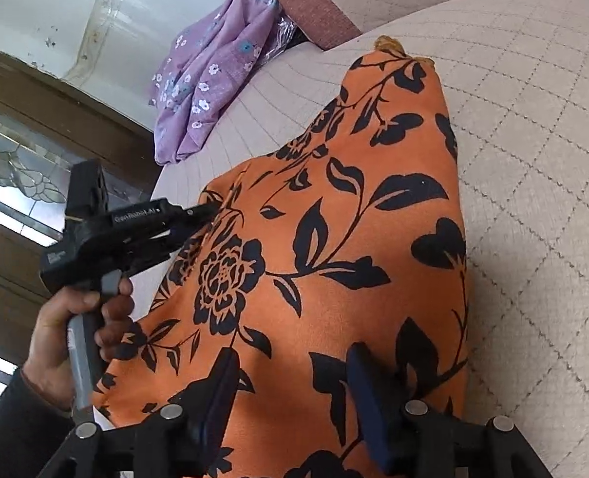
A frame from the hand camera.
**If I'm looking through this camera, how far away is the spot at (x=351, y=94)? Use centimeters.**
Around 15.7 cm.

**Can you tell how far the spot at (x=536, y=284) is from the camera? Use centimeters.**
Around 9.6 cm.

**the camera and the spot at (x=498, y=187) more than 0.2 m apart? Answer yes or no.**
No.

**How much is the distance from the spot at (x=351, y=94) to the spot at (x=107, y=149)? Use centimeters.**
Around 110.4 cm.

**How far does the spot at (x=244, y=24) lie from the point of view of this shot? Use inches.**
Around 17.8 in.

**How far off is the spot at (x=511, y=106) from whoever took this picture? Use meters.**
Around 0.137 m.

